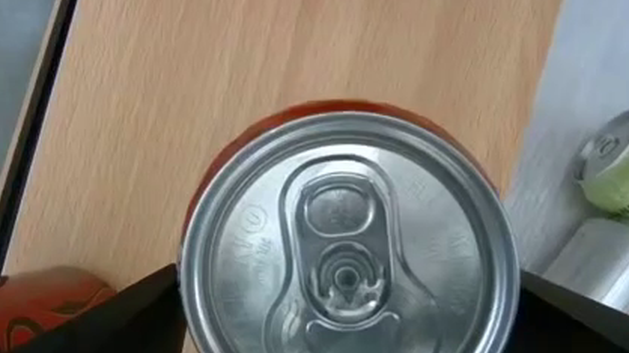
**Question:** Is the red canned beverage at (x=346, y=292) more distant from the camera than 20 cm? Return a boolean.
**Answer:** False

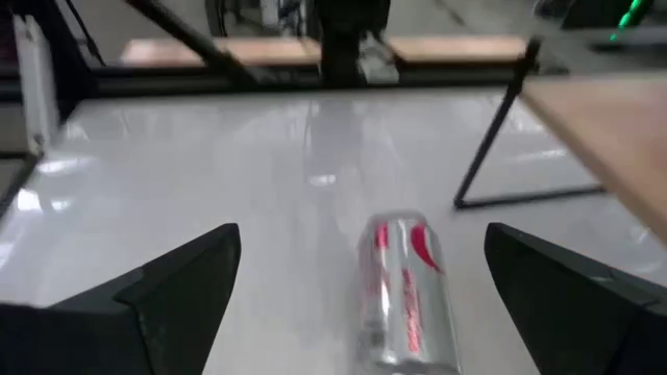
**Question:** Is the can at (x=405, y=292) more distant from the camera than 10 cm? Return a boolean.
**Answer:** True

